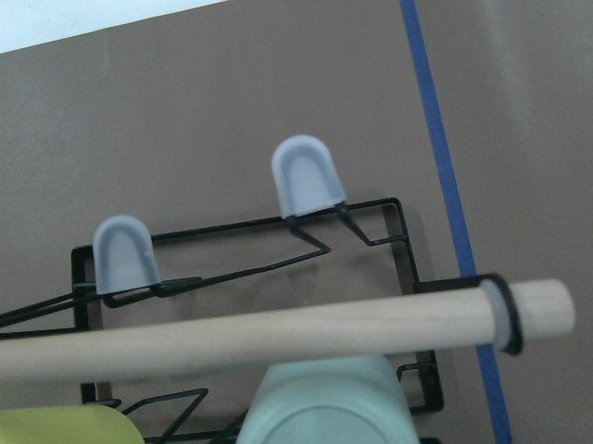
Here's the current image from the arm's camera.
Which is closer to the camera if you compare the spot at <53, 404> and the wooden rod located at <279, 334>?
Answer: the wooden rod located at <279, 334>
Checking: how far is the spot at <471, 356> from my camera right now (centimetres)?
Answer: about 26.8 centimetres
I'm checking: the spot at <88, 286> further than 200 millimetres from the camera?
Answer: yep
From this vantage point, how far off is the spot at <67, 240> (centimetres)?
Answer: about 31.7 centimetres
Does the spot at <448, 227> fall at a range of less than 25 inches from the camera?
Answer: yep
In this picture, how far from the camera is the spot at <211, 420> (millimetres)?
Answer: about 281 millimetres
